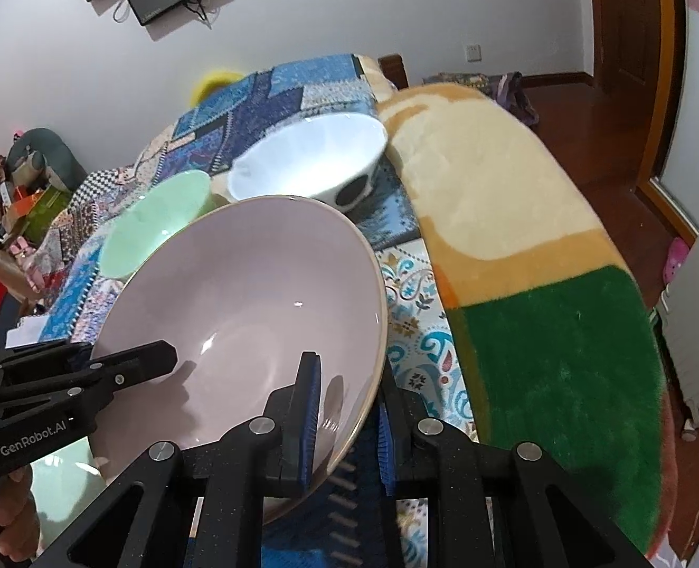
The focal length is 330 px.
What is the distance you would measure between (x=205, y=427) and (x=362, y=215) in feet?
0.60

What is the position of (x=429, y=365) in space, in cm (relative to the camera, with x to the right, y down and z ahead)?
(4.0, 4.1, 15.8)

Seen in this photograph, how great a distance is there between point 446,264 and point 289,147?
20.6cm

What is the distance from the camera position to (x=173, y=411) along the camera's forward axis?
14.0 centimetres

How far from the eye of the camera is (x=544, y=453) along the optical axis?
0.200ft

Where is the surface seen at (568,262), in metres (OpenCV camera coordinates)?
(0.127, -0.013, 0.158)

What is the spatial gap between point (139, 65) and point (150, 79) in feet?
0.33

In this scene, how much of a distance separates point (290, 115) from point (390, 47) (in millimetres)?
1142

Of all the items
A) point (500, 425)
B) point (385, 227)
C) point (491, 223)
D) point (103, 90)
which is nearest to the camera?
point (500, 425)

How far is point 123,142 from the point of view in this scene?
125.9 centimetres

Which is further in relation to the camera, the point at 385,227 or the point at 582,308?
the point at 385,227

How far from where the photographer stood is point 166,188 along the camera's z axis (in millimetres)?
308

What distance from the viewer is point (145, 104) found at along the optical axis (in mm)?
1156

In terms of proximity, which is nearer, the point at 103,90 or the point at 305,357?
the point at 305,357

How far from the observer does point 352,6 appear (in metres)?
1.03

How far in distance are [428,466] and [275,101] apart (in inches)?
25.03

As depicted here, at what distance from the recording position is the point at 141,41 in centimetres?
91.4

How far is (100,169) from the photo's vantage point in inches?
51.63

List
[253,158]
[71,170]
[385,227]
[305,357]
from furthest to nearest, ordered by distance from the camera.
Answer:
1. [71,170]
2. [253,158]
3. [385,227]
4. [305,357]

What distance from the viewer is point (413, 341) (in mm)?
169

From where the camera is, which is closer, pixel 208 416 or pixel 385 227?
pixel 208 416

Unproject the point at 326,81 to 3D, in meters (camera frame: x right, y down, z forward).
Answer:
(-0.044, -0.399, 0.552)

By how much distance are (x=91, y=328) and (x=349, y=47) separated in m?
1.47
